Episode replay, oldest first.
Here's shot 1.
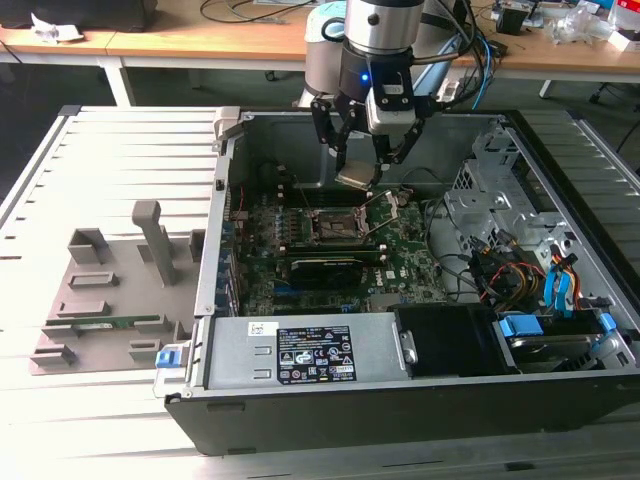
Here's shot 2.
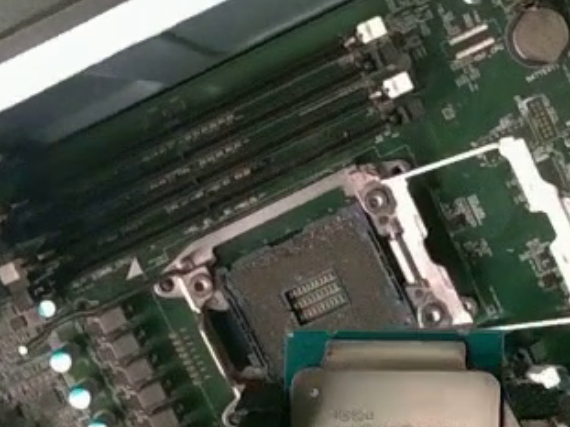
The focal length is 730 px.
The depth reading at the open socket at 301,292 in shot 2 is 270 mm.
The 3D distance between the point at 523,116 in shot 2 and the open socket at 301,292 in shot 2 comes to 104 mm.
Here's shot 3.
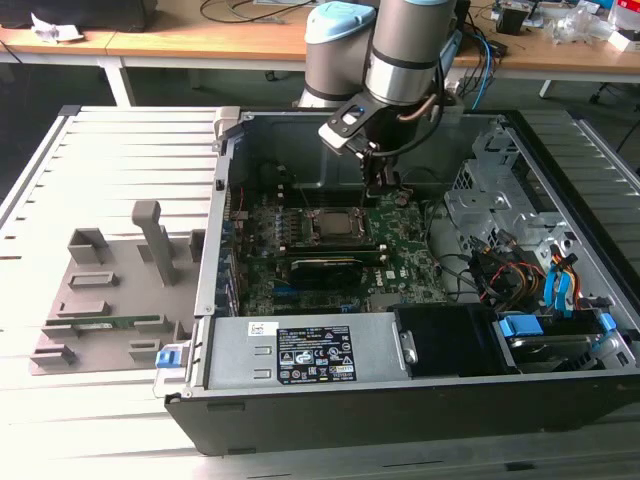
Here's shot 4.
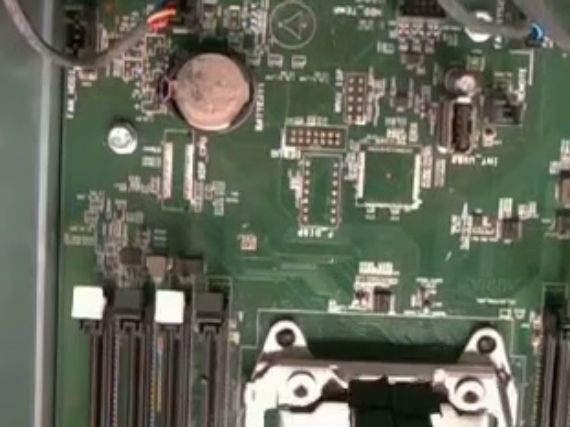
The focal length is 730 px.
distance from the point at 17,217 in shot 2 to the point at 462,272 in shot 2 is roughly 163 mm
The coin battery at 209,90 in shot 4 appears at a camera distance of 193 mm.
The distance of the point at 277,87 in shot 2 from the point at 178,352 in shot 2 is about 105 mm.
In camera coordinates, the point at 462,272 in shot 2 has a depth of 267 mm.
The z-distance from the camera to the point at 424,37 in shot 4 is 194 mm.
